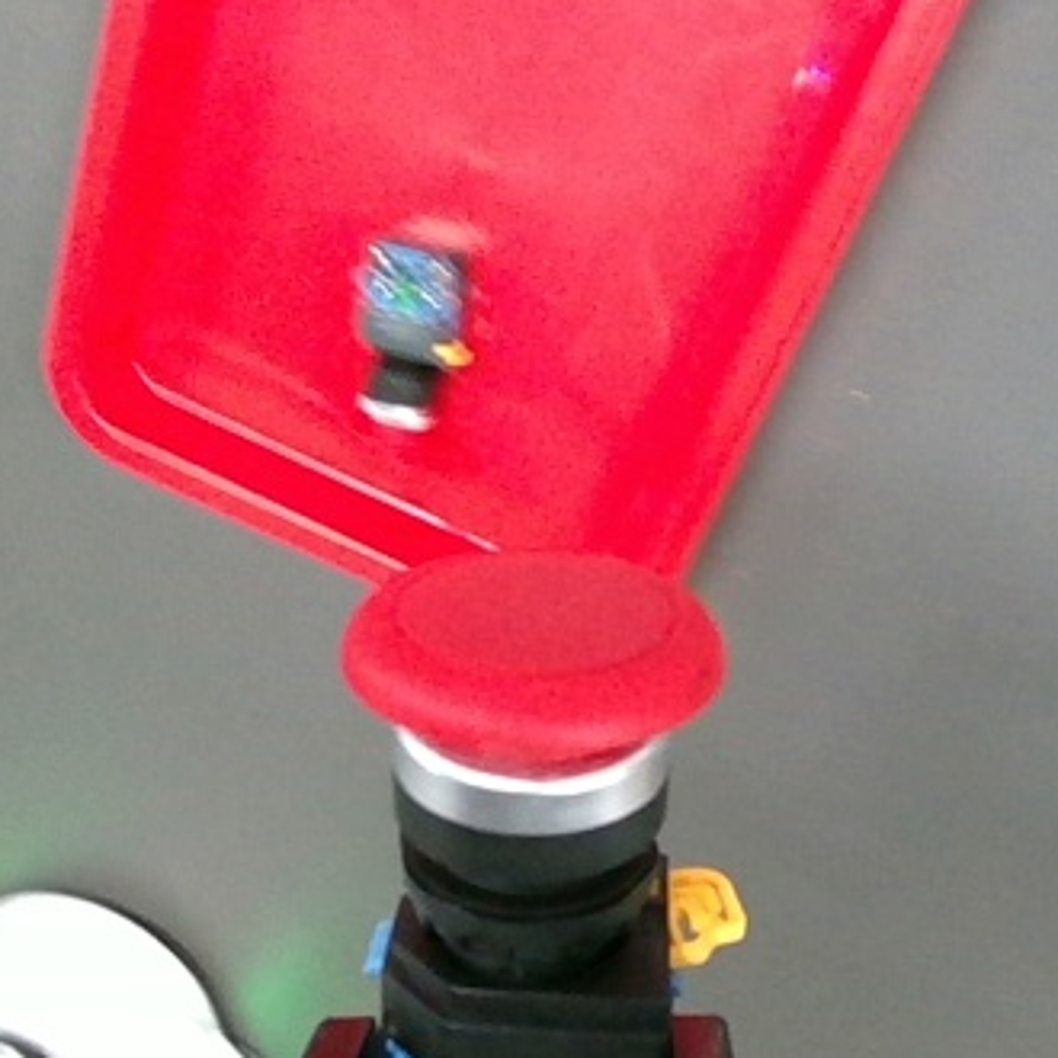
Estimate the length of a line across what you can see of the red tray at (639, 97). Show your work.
Physical span ≈ 28.9 cm
Opposite edges: (68, 232), (851, 232)
Span in pixels = 851 − 68 = 783 px
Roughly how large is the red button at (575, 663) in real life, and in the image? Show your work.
Physical span ≈ 3.6 cm
Opposite edges: (344, 663), (722, 663)
Span in pixels = 722 − 344 = 378 px
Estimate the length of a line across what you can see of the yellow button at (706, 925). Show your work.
Physical span ≈ 1.1 cm
Opposite edges: (706, 870), (706, 960)
Span in pixels = 960 − 870 = 90 px
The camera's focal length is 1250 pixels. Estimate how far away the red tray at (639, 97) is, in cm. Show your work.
Distance = focal length × physical span ÷ span in pixels = 1250 × 28.9 ÷ 783 = 46.1 cm
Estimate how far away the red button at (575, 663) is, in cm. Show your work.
Distance = focal length × physical span ÷ span in pixels = 1250 × 3.6 ÷ 378 = 11.9 cm
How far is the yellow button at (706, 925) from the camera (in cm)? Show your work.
Distance = focal length × physical span ÷ span in pixels = 1250 × 1.1 ÷ 90 = 15.3 cm
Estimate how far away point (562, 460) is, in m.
0.496
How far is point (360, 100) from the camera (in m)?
0.451
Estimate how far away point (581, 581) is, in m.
0.127
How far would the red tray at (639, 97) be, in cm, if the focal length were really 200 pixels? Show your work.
Distance = focal length × physical span ÷ span in pixels = 200 × 28.9 ÷ 783 = 7.4 cm
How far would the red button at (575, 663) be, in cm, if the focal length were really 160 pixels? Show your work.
Distance = focal length × physical span ÷ span in pixels = 160 × 3.6 ÷ 378 = 1.5 cm
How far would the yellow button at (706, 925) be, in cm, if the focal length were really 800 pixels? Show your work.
Distance = focal length × physical span ÷ span in pixels = 800 × 1.1 ÷ 90 = 9.8 cm
